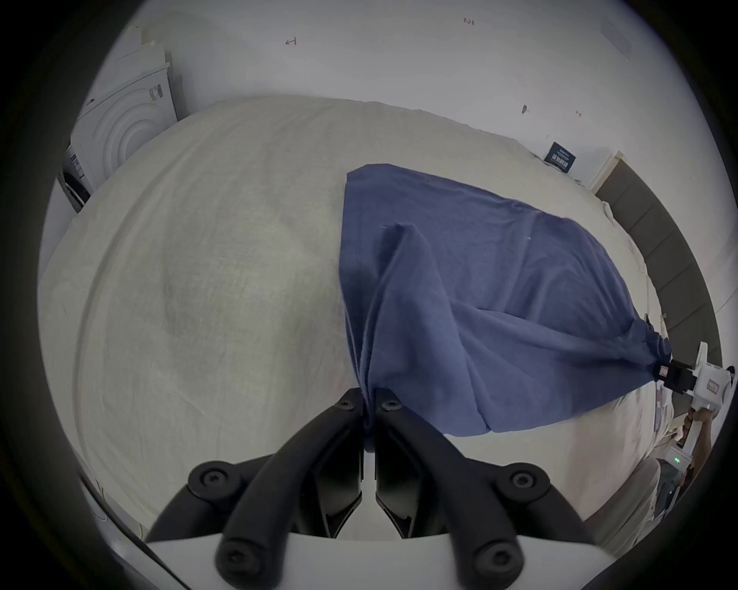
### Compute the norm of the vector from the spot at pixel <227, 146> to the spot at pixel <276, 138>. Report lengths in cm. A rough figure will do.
11cm

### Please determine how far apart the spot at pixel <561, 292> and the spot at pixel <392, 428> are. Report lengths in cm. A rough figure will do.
30cm

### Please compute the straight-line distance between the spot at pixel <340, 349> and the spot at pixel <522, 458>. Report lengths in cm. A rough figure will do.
21cm

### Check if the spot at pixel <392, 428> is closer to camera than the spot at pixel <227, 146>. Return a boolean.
True

